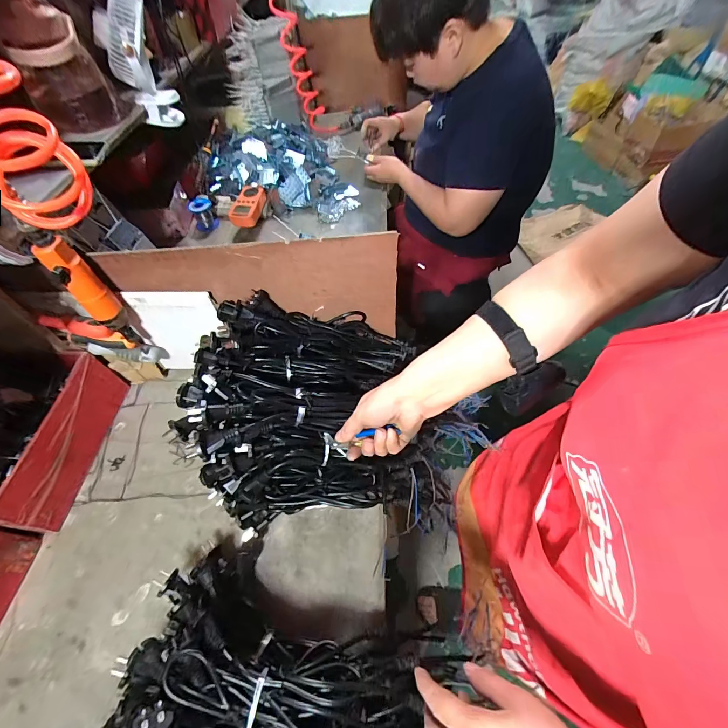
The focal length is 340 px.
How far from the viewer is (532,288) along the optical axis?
0.337 m

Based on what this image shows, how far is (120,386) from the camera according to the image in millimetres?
641

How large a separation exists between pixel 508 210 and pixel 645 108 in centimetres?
188.8

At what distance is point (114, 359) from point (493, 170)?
101.5cm

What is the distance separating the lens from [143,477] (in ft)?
1.844

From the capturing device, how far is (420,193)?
900mm

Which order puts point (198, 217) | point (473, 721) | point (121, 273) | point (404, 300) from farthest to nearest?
point (404, 300), point (198, 217), point (121, 273), point (473, 721)

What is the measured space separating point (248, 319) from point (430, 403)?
290mm

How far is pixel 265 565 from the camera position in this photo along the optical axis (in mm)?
482

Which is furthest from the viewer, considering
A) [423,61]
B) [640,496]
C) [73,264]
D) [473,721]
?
[423,61]

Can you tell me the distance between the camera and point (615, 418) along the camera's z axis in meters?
0.218

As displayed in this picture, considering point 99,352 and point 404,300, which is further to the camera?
point 404,300

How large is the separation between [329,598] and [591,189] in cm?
267.7

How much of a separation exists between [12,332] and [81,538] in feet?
1.085

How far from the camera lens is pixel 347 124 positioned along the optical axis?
115.2 cm

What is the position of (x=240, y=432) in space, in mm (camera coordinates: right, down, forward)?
(-139, 77, 387)

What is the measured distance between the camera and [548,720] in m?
0.258

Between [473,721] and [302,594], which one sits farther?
[302,594]

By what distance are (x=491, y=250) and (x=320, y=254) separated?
745 mm

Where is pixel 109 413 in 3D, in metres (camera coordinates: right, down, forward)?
(-0.461, 0.089, 0.621)

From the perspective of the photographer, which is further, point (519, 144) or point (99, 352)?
point (519, 144)

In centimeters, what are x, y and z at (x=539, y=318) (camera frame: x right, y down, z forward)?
(17.0, -4.4, 33.4)

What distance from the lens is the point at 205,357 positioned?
1.571ft
